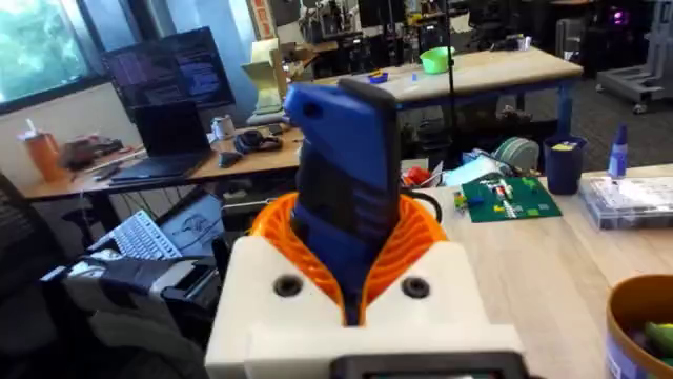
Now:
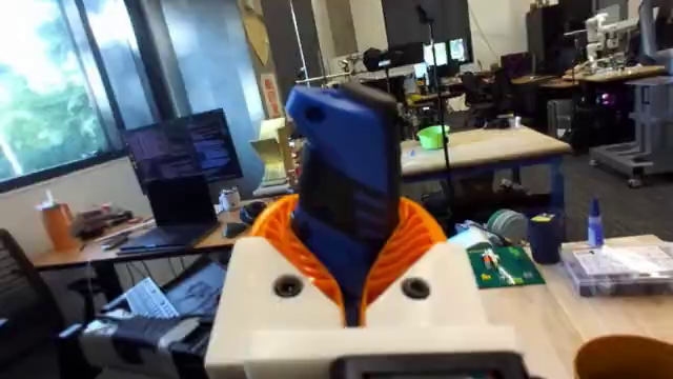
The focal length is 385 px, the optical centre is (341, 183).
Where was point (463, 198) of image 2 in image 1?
[465, 125]
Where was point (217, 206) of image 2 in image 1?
[209, 135]
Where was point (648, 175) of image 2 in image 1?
[655, 100]
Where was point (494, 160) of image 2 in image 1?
[502, 85]
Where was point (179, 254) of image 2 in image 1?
[174, 184]
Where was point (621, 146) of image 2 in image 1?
[631, 70]
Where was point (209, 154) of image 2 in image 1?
[198, 79]
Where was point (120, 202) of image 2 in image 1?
[108, 130]
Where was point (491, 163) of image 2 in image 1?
[499, 88]
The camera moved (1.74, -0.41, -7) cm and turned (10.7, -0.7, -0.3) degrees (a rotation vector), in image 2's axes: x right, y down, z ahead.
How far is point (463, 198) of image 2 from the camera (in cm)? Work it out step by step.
Match in image 1: (465, 125)
Lens distortion: small
Corrected for the turn = (465, 125) rotated by (-10.7, 0.7, 0.3) degrees = (469, 198)
Shift in x = 469 - 463 = 6 px, too small to triangulate
Depth by eye: about 247.4 cm
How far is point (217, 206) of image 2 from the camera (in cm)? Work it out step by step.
Match in image 1: (209, 135)
Lens distortion: small
Corrected for the turn = (209, 135) rotated by (-10.7, 0.7, 0.3) degrees = (215, 207)
Shift in x = 215 - 217 = -2 px, too small to triangulate
Depth by eye: about 209.4 cm
